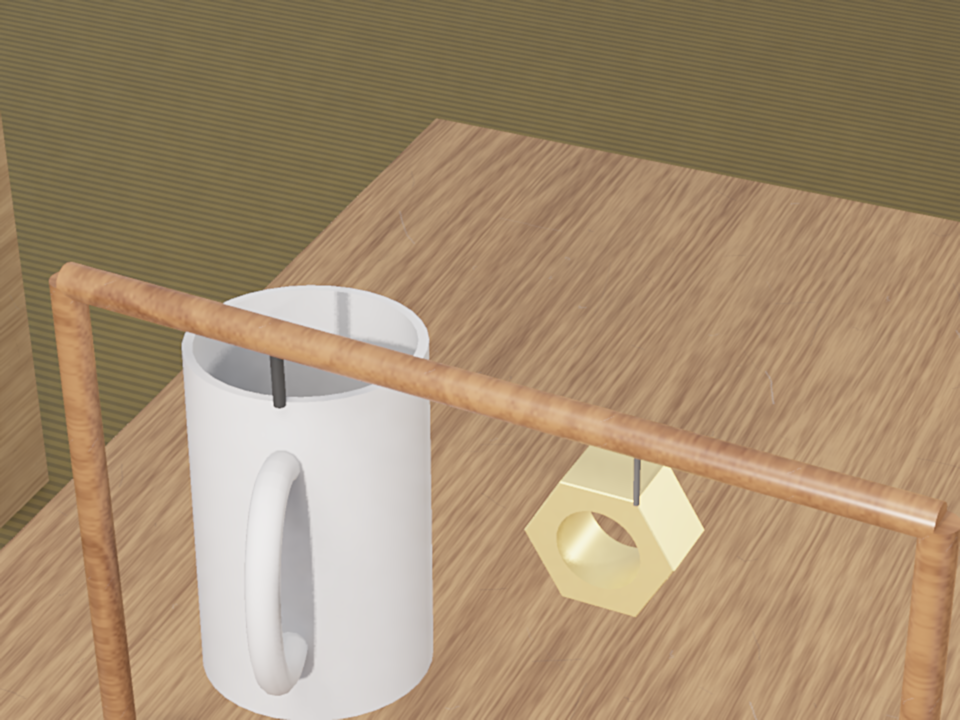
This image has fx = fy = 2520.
The nut at column 597, row 555 — depth?
69 centimeters
camera to the spot at column 951, row 679 distance pls
124 centimeters
How do the spot at column 8, row 201 and the mug at column 314, row 510 compare, which is closer to the camera?
The mug at column 314, row 510
